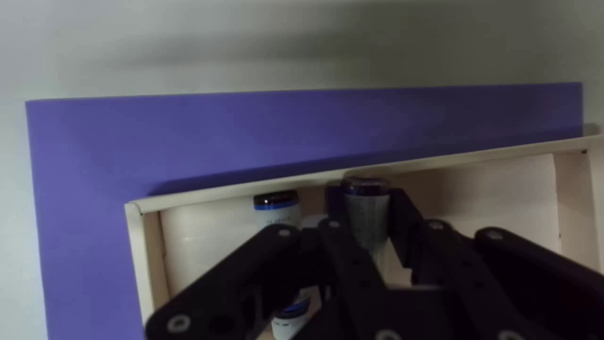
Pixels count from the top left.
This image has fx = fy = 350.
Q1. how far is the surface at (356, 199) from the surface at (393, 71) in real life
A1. 93 millimetres.

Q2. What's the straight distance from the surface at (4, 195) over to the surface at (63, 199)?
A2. 28 millimetres.

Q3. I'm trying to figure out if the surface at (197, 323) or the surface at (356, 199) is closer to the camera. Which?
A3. The surface at (197, 323).

